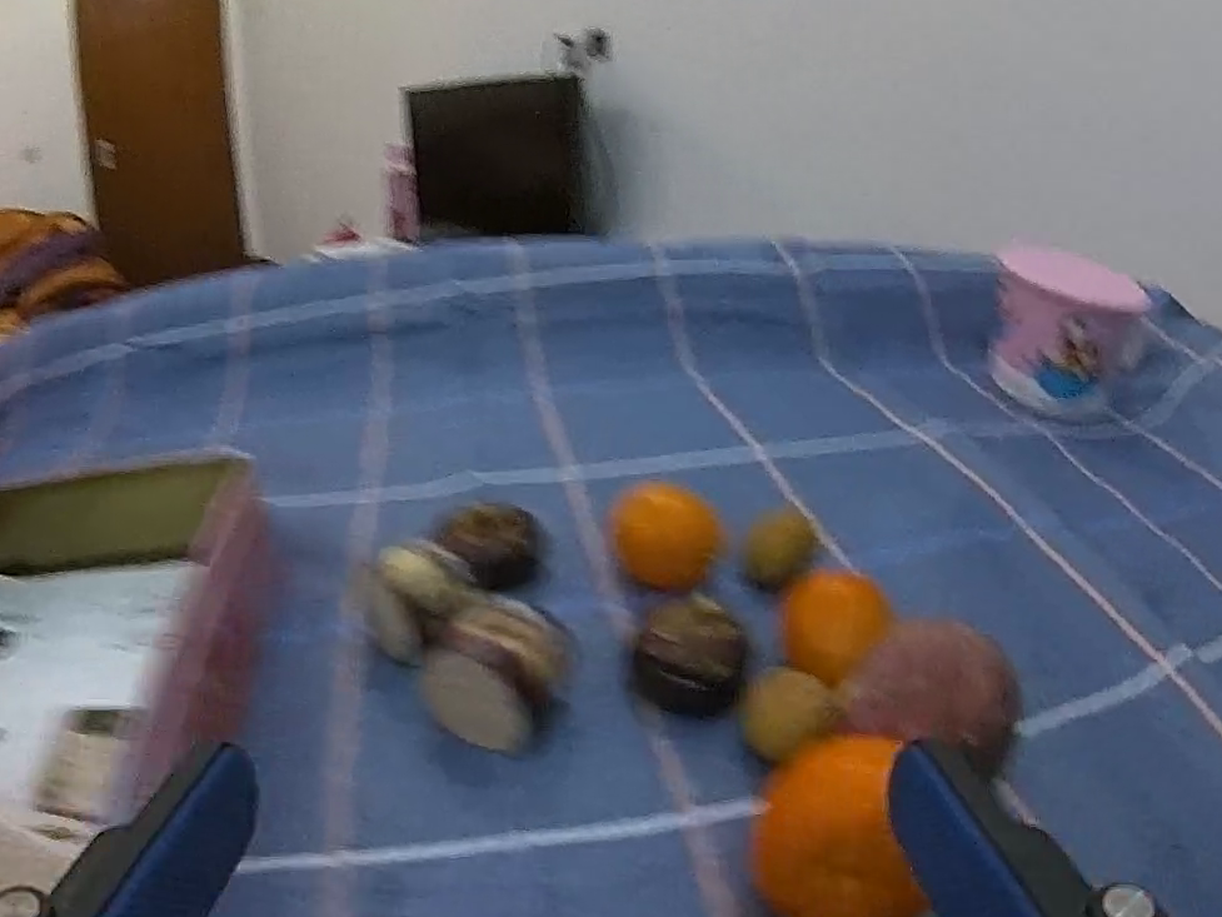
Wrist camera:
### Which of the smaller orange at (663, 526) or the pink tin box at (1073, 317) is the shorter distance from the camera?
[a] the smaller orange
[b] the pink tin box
[a] the smaller orange

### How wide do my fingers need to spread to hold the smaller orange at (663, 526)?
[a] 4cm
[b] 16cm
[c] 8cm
[a] 4cm

